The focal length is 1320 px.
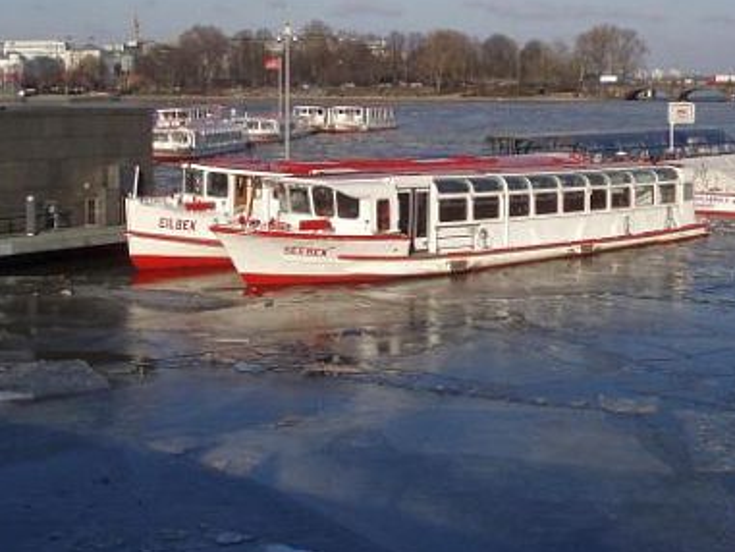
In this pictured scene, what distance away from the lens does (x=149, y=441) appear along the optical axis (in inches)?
724

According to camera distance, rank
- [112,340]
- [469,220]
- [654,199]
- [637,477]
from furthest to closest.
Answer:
[654,199] > [469,220] > [112,340] > [637,477]

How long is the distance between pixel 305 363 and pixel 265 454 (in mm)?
5987

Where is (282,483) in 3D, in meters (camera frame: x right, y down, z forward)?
(-1.03, 2.52, 16.39)

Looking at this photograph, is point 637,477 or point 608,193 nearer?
point 637,477

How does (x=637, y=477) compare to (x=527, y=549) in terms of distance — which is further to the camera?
(x=637, y=477)

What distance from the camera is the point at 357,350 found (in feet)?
81.7

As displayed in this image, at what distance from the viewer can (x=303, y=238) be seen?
3161 centimetres

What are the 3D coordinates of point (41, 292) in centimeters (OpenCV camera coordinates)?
(-751, 36, 3113)

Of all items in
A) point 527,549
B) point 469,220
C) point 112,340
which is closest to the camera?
point 527,549

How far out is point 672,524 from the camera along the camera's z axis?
48.7 ft

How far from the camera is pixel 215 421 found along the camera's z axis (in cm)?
1939

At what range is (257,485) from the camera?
53.5 ft

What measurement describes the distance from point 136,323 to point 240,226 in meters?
5.83

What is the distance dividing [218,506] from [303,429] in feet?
11.7

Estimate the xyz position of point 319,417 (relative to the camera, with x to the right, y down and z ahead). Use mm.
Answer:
(-700, 2079, 19665)

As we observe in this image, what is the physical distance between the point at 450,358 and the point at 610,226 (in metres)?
16.3

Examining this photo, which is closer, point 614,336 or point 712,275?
point 614,336

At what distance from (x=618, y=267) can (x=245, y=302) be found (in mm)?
11492

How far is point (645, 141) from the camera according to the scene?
6209 cm

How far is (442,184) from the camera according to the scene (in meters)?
34.0

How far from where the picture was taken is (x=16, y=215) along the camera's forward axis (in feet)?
116

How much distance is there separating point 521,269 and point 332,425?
56.8 feet
